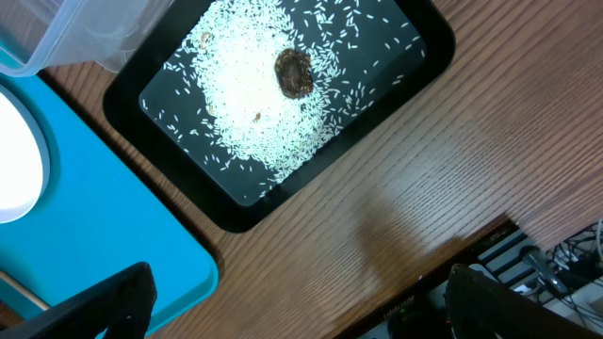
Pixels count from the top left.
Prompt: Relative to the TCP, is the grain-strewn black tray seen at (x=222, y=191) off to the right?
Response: No

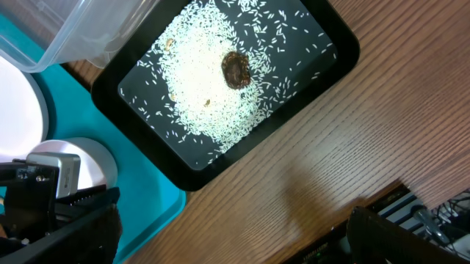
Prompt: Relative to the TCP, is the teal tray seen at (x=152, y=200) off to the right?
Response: No

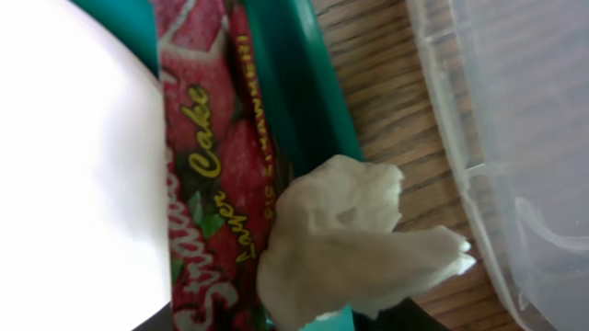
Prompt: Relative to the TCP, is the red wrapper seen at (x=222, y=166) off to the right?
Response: No

